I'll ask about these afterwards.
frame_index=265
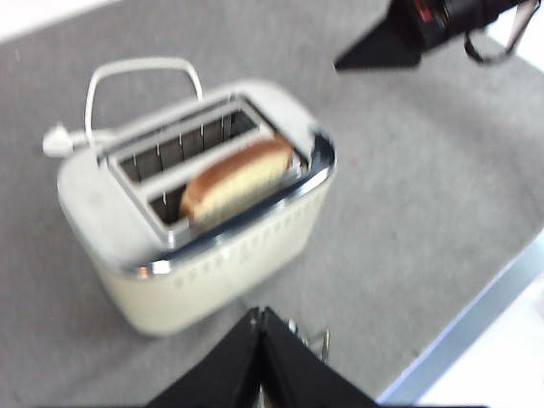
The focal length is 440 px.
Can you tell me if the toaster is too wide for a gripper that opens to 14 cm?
yes
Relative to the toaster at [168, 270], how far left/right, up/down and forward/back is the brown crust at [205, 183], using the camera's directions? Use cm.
2.9 cm right, 6.9 cm up, 0.1 cm back
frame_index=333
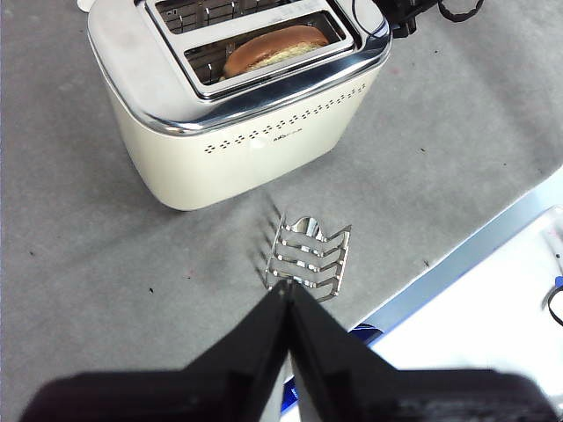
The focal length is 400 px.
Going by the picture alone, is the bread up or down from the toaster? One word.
up
